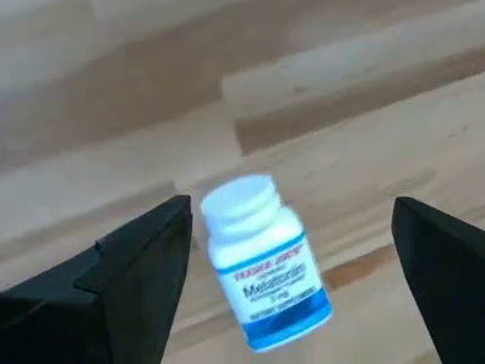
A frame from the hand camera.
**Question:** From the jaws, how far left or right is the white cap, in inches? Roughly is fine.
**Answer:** 1 in left

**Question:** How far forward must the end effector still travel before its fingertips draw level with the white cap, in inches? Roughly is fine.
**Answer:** about 3 in

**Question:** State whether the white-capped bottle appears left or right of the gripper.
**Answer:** left

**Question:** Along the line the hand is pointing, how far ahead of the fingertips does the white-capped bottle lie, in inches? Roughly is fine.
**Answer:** about 3 in

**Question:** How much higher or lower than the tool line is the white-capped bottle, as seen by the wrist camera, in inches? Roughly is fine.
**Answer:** 2 in down

